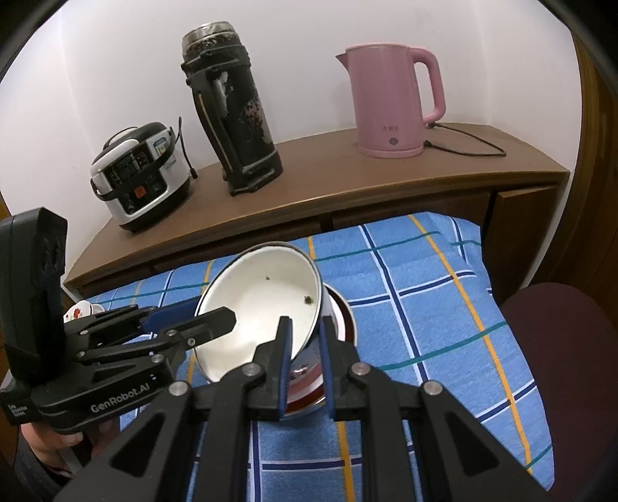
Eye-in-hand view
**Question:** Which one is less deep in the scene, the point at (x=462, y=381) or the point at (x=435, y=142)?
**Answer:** the point at (x=462, y=381)

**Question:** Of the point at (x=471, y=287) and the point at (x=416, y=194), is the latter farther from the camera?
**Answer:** yep

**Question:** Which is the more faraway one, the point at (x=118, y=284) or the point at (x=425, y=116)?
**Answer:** the point at (x=118, y=284)

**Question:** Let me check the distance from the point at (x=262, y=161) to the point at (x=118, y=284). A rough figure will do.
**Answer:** ~42 cm

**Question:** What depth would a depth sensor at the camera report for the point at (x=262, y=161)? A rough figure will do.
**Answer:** ~39 cm

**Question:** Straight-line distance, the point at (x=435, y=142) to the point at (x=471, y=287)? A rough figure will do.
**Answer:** ~39 cm

